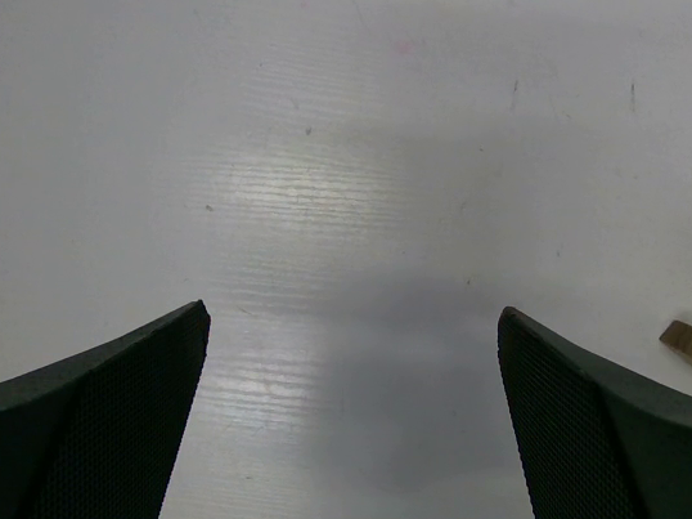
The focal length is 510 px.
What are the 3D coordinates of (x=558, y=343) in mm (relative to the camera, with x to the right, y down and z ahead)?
(47, 19, 109)

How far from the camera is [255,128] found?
26.3 centimetres

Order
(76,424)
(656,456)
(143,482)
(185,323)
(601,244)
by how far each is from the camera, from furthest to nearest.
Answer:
(601,244) → (185,323) → (143,482) → (76,424) → (656,456)

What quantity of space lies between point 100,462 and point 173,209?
187mm

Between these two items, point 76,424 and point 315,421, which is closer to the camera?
point 76,424

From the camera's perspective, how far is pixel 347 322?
0.264 metres

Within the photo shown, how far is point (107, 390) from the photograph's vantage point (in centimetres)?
9.6

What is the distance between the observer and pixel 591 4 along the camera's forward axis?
0.260 meters

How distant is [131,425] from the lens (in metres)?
0.106

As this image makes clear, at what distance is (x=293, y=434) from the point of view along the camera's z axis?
26.6 cm

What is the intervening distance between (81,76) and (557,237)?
26.3cm

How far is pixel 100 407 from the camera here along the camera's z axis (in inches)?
3.71

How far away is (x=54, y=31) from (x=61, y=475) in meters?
0.258

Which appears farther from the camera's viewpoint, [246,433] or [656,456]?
[246,433]

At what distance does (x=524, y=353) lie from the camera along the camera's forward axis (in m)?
0.121

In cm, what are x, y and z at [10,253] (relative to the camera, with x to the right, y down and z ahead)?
(-17.3, -0.3, 26.6)

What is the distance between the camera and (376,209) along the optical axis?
263 mm

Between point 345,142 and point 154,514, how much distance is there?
0.193m

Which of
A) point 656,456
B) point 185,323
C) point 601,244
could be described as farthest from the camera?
point 601,244

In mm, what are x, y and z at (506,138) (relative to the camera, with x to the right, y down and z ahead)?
(85, -64, 262)

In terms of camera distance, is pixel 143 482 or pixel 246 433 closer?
pixel 143 482

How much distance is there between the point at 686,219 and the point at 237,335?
9.76 inches

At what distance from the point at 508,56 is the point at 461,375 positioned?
171 millimetres
